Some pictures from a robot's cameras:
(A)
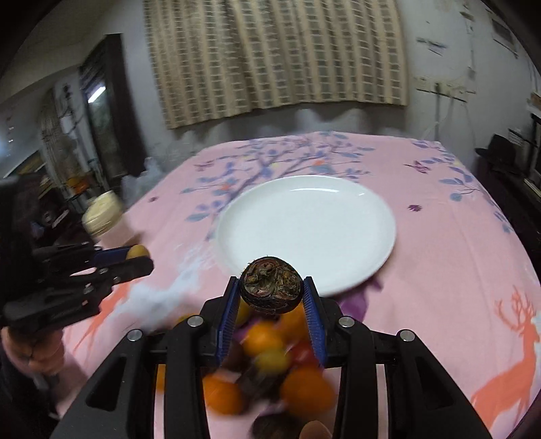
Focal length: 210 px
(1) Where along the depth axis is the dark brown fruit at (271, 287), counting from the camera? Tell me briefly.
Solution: About 10.9 cm from the camera.
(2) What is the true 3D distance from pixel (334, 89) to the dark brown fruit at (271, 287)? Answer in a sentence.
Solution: It comes to 103.4 cm.
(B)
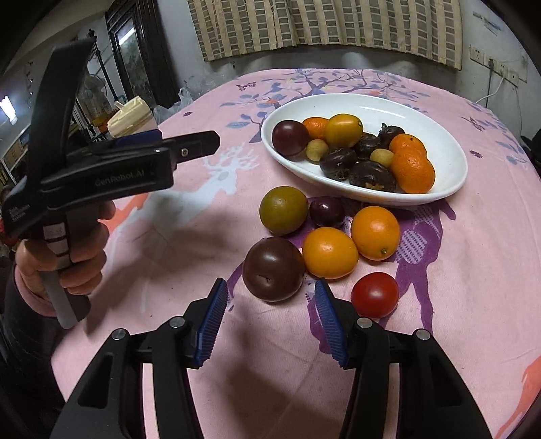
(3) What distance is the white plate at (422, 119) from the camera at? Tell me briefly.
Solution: 21.6 cm or so.
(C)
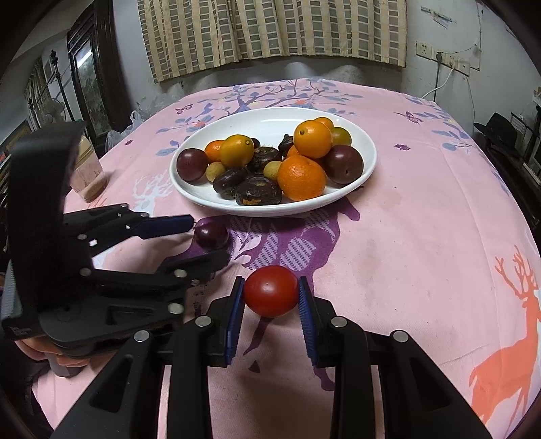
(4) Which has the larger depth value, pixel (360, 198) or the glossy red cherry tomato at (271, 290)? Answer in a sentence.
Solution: The more distant is pixel (360, 198).
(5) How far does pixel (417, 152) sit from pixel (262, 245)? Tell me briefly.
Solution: 27.3 cm
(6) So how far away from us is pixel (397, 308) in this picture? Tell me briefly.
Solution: 12.6 cm, roughly.
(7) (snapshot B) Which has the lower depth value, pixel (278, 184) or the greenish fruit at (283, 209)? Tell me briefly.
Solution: The greenish fruit at (283, 209).
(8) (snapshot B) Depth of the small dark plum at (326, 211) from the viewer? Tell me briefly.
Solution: Estimated at 15.2 cm.
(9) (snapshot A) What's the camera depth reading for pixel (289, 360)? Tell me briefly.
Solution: 14.6 cm.
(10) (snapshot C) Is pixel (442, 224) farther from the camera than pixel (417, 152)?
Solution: no
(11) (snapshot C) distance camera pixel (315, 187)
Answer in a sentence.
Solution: Its depth is about 17.2 cm.
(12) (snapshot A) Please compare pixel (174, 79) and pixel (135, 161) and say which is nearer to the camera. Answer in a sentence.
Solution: Pretty sure it's pixel (174, 79).
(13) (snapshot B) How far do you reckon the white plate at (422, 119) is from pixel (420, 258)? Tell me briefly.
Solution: Straight line: 23.4 cm.
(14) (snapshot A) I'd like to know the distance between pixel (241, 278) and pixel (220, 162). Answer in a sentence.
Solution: It comes to 55.4 cm.
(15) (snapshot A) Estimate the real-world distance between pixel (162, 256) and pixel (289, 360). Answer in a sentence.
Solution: The distance is about 27.7 cm.
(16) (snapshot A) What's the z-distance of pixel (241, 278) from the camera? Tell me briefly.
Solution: Roughly 11.5 cm from the viewpoint.
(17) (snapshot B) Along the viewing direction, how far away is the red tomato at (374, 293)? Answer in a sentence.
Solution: It's 10.7 cm away.
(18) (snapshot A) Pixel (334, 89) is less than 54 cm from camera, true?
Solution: no
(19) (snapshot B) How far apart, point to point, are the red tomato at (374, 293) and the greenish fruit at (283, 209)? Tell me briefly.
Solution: Approximately 8.6 cm.
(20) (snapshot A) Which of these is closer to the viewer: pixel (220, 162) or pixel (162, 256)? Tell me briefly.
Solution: Pixel (162, 256), by the look of it.
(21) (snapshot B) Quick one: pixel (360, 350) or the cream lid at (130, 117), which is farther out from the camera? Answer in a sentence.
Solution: The cream lid at (130, 117) is further away.
